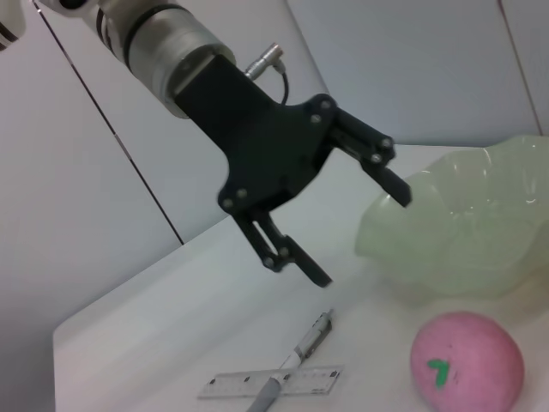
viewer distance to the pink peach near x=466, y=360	12.0 inches
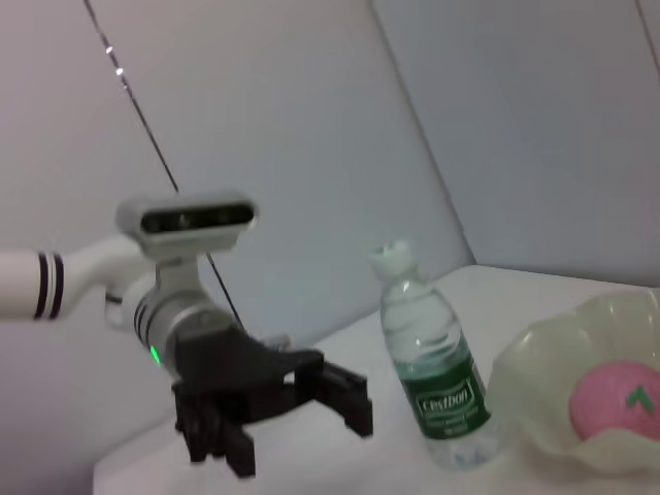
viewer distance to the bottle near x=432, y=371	18.0 inches
